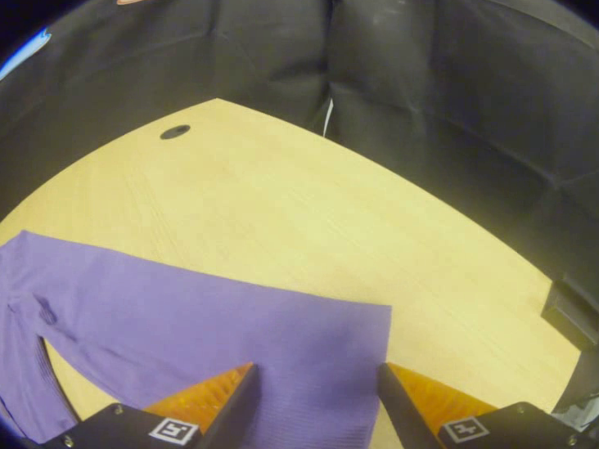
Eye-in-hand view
depth to point (238,159)	30 cm
point-to-point distance point (238,159)–point (108,216)	17 cm
point (459,388) camera depth	11 cm
point-to-point distance point (279,200)–point (454,362)	21 cm
